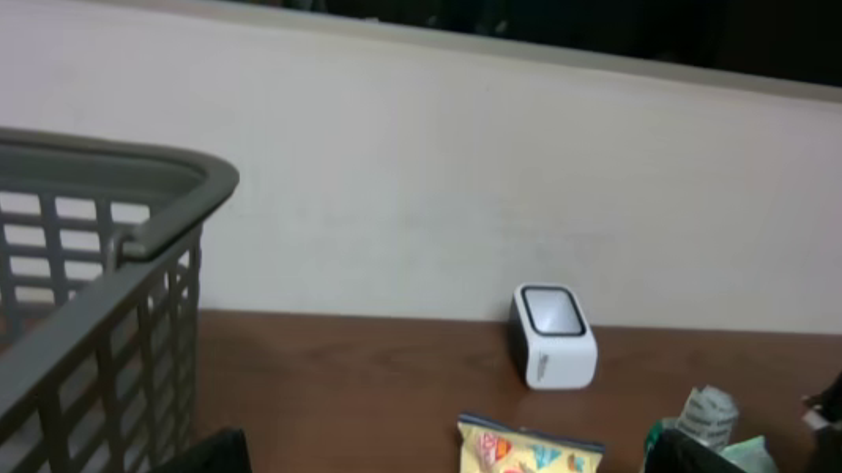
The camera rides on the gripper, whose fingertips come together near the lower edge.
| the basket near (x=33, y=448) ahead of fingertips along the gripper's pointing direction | 52 mm |
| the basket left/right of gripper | left |
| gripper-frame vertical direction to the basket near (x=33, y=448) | down |
